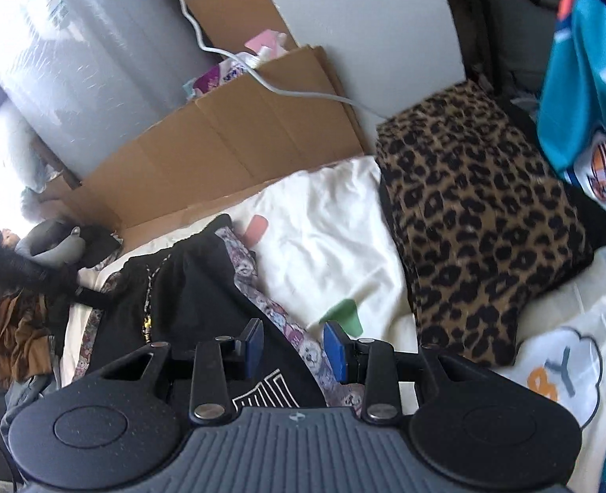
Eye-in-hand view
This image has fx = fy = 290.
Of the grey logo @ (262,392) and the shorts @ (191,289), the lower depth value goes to the grey logo.
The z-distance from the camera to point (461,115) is 32 cm.
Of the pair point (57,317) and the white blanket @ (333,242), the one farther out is point (57,317).
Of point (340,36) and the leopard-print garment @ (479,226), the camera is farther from point (340,36).
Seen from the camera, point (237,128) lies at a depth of 48 cm.
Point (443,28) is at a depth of 29 cm.
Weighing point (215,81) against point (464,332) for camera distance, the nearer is point (464,332).
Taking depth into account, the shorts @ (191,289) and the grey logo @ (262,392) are 20 cm apart.
